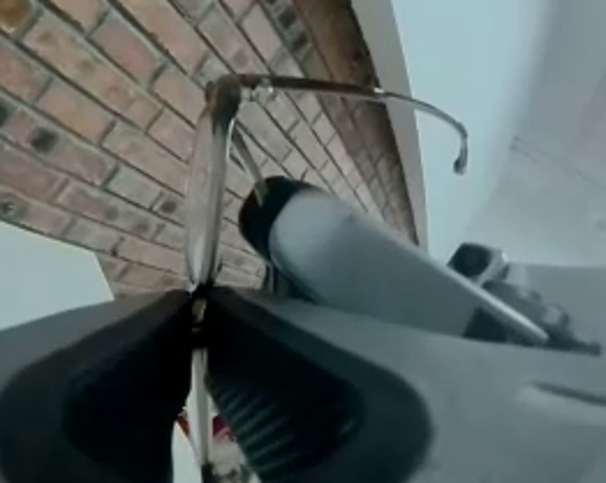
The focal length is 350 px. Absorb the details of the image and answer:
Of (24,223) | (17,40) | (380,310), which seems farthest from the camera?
(24,223)

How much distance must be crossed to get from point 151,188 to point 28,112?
10.65 inches

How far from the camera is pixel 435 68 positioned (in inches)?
31.04

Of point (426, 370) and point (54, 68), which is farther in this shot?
point (54, 68)

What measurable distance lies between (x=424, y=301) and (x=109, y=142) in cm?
50.8

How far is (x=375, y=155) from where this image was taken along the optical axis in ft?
4.423

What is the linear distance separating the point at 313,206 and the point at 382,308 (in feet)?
0.097

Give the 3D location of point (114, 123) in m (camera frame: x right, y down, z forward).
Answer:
(-0.274, -0.164, 0.440)

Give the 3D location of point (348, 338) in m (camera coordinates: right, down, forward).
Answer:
(0.010, 0.022, 0.085)

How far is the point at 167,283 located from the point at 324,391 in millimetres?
815

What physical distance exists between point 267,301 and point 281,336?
0.057ft

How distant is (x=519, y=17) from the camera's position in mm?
986

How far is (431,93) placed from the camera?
852 mm

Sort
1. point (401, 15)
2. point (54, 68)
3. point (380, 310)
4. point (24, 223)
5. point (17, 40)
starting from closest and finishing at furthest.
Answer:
1. point (380, 310)
2. point (17, 40)
3. point (54, 68)
4. point (24, 223)
5. point (401, 15)

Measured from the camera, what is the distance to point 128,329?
0.082 metres

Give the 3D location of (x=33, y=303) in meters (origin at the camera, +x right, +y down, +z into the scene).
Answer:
(-0.333, 0.104, 0.380)

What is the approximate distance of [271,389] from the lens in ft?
0.315

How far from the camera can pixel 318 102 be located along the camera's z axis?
82.9 centimetres

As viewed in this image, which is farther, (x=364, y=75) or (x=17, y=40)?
(x=364, y=75)

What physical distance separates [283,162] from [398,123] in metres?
0.483

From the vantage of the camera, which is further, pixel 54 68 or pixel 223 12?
pixel 223 12

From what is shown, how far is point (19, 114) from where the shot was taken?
32.5 cm

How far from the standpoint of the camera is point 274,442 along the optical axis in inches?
4.00
